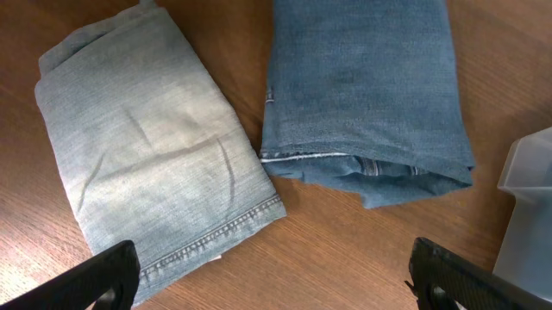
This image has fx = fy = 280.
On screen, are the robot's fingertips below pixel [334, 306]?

no

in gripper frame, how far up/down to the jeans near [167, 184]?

down by 5.9 cm

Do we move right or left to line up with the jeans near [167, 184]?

left

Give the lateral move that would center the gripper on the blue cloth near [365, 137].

right by 7.6 cm

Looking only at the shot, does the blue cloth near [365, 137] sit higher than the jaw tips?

yes

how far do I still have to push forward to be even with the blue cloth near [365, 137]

15.3 cm

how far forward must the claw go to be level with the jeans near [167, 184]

13.9 cm

